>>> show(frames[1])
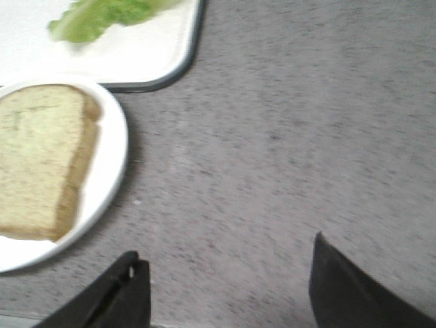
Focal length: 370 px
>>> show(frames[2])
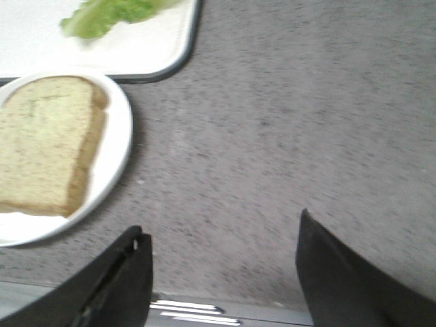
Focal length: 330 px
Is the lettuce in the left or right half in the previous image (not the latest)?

left

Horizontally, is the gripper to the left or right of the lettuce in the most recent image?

right

